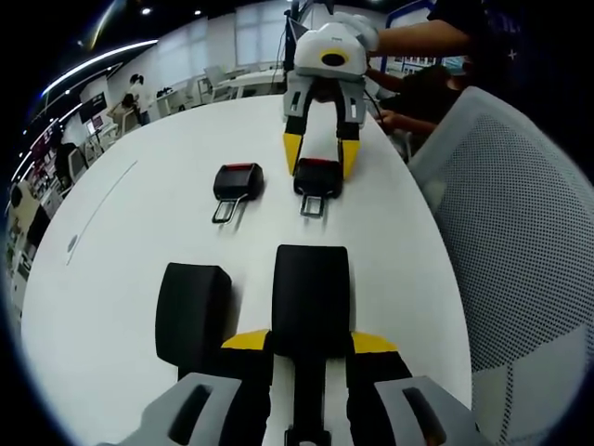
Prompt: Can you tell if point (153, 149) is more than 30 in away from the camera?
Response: no

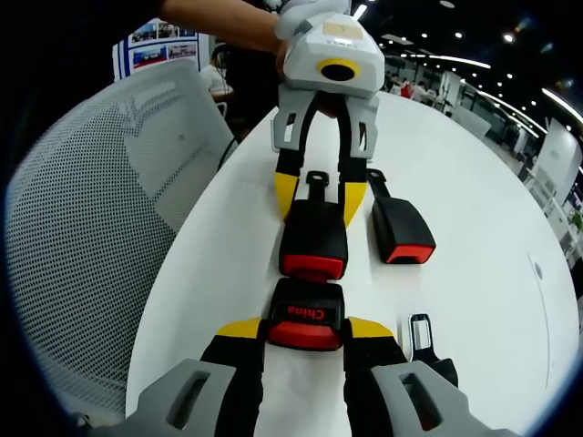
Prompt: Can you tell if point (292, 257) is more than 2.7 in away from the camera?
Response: yes

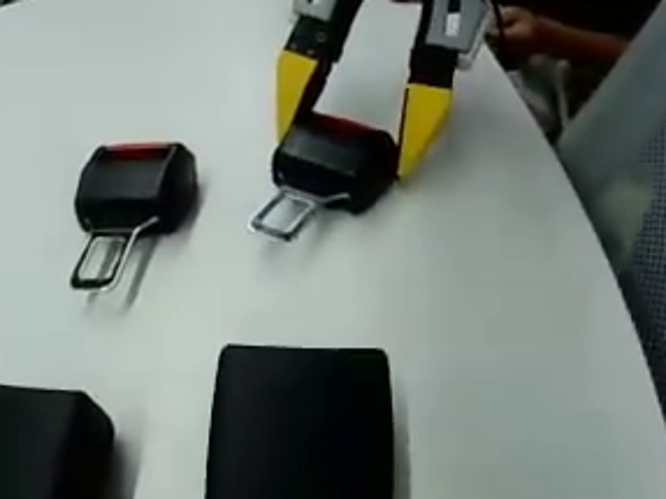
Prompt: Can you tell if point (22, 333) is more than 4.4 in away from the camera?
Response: yes

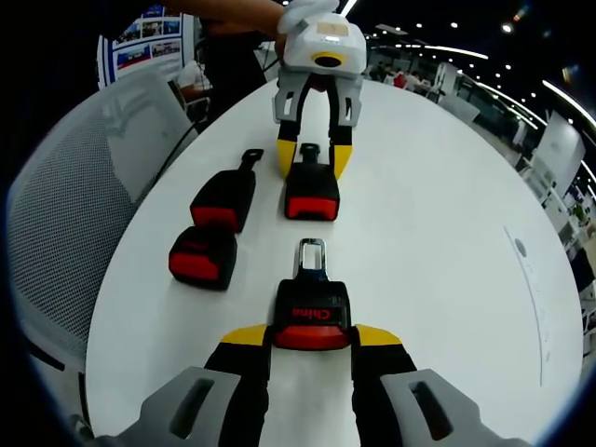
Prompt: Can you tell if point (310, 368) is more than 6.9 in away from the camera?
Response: no

